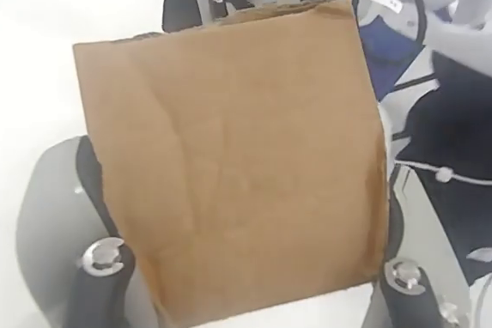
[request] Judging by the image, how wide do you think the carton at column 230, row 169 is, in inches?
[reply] 3 in
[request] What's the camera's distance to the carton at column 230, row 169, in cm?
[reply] 11 cm
